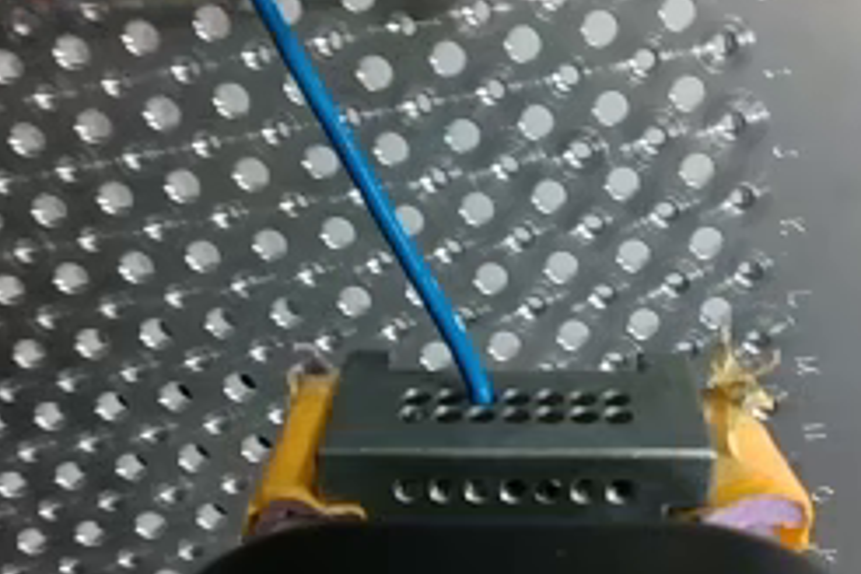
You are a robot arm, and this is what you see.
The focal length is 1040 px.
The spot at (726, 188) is 0.0 in above the table.
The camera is 11.1 in above the table.
